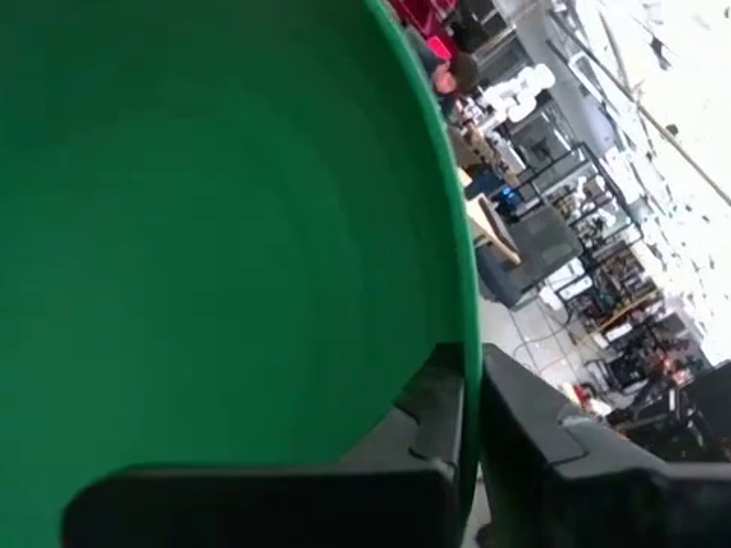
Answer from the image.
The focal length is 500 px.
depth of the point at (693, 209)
It's 415.2 centimeters away.
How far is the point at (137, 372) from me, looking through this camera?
16.0 centimeters or so.
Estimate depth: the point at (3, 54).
The point at (3, 54) sits about 14.7 centimeters away.
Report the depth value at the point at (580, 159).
Its depth is about 453.2 centimeters.
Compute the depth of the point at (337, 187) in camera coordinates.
The depth is 13.6 centimeters.
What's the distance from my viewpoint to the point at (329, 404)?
About 14.5 centimeters.
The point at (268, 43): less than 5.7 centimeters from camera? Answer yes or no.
no
